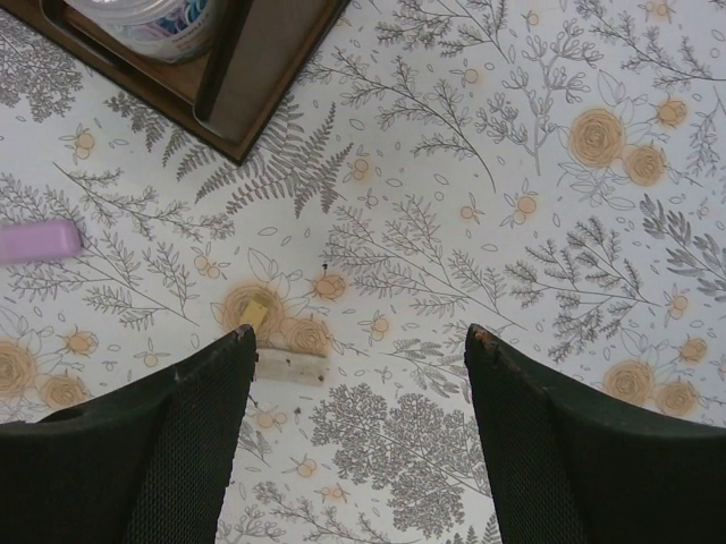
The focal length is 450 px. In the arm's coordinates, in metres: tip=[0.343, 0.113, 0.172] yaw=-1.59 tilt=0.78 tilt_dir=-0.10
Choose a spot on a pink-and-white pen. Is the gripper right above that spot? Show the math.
Pink-and-white pen: at (49, 240)
Going straight down, the gripper lands at: (345, 282)
Error right in the picture ≈ -0.184 m
Error up in the picture ≈ 0.029 m
Picture right, in the arm's axes = (cos(yaw), sin(yaw)) = (cos(-1.59), sin(-1.59)) = (-0.019, -1.000)
Picture up, in the arm's axes = (-sin(yaw), cos(yaw)) = (1.000, -0.019)
Move = error right × picture right + error up × picture up = -0.184 × (-0.019, -1.000) + 0.029 × (1.000, -0.019) = (0.032, 0.183) m
New position = tip + move = (0.343, 0.113) + (0.032, 0.183) = (0.375, 0.296) m
Distance to move = √(0.032² + 0.183²) = 0.186 m
Lined up (within 0.02 m)? 0.186 ≥ 0.02, so no
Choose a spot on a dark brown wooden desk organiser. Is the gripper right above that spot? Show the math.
Dark brown wooden desk organiser: at (222, 95)
Going straight down, the gripper lands at: (345, 282)
Error right in the picture ≈ -0.058 m
Error up in the picture ≈ 0.097 m
Picture right, in the arm's axes = (cos(yaw), sin(yaw)) = (cos(-1.59), sin(-1.59)) = (-0.019, -1.000)
Picture up, in the arm's axes = (-sin(yaw), cos(yaw)) = (1.000, -0.019)
Move = error right × picture right + error up × picture up = -0.058 × (-0.019, -1.000) + 0.097 × (1.000, -0.019) = (0.098, 0.056) m
New position = tip + move = (0.343, 0.113) + (0.098, 0.056) = (0.441, 0.169) m
Distance to move = √(0.098² + 0.056²) = 0.113 m
Lined up (within 0.02 m)? 0.113 ≥ 0.02, so no
